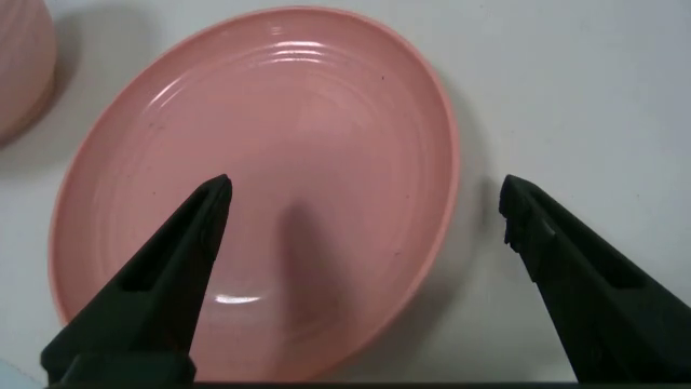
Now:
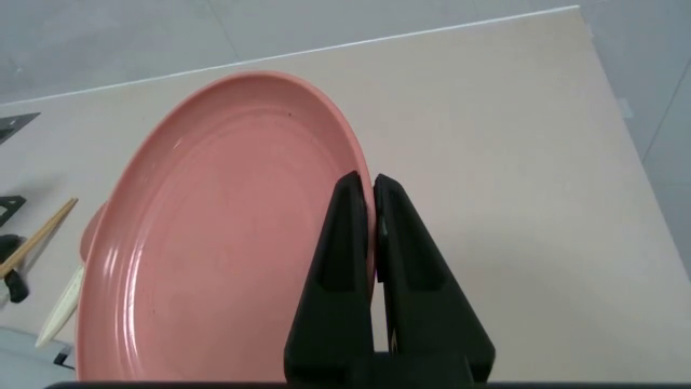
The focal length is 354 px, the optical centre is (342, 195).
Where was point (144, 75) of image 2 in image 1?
out of view
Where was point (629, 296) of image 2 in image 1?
out of view
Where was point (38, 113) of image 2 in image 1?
out of view
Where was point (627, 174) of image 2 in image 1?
out of view
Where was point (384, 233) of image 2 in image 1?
on the gripper
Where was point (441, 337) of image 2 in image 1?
on the gripper
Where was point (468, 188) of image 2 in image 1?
[550, 18]
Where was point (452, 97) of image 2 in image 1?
out of view
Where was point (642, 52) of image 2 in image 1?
out of view
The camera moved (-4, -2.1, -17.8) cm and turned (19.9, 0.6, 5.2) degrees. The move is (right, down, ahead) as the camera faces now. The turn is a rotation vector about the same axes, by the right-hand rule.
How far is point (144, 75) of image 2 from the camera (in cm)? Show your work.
Same point in image 1: out of view, so can't triangulate
Estimated depth ≈ 88.7 cm
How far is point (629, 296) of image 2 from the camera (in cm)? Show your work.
Same point in image 1: out of view, so can't triangulate
Estimated depth ≈ 24.6 cm
